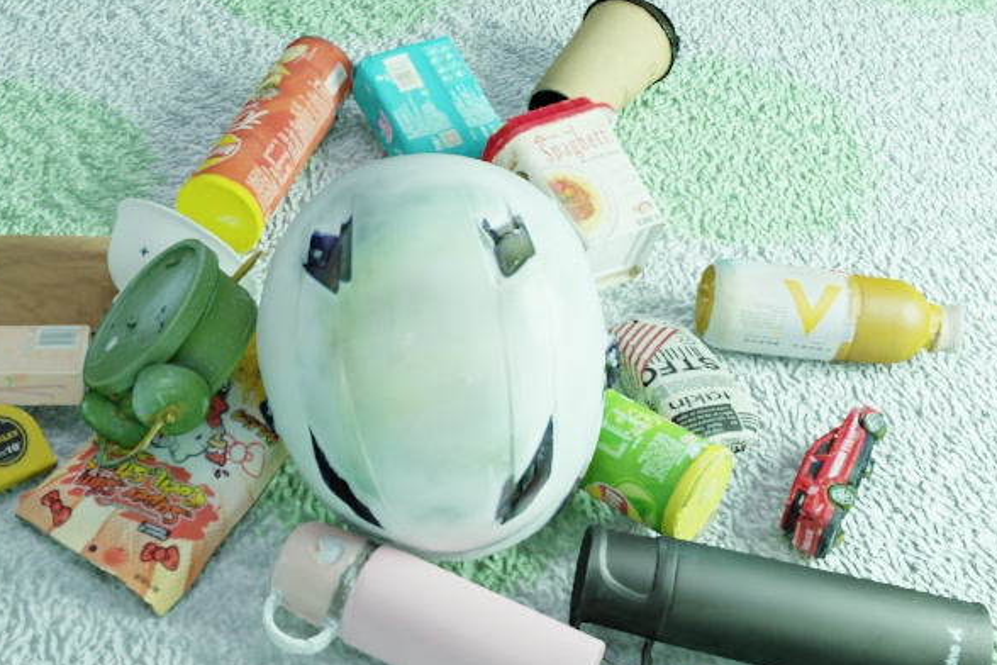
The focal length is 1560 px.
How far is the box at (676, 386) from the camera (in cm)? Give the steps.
Edge pixels: (611, 331), (758, 425)
True size parallel to the image plane ≈ 12.2 cm
Apparent size = √((758 − 611)² + (425 − 331)²) = 174 px
Depth = focal length × true size ÷ apparent size = 1560 × 12.2 ÷ 174 = 109.4 cm
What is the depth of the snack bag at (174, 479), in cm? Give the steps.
Edge pixels: (253, 345), (88, 562)
True size parallel to the image plane ≈ 18.0 cm
Apparent size = √((253 − 88)² + (562 − 345)²) = 273 px
Depth = focal length × true size ÷ apparent size = 1560 × 18.0 ÷ 273 = 102.9 cm
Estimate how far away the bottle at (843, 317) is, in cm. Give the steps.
Edge pixels: (696, 300), (959, 331)
True size parallel to the image plane ≈ 19.5 cm
Apparent size = √((959 − 696)² + (331 − 300)²) = 265 px
Depth = focal length × true size ÷ apparent size = 1560 × 19.5 ÷ 265 = 114.8 cm
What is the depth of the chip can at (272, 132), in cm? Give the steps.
Edge pixels: (333, 44), (209, 232)
True size parallel to the image plane ≈ 18.1 cm
Apparent size = √((333 − 209)² + (232 − 44)²) = 225 px
Depth = focal length × true size ÷ apparent size = 1560 × 18.1 ÷ 225 = 125.5 cm
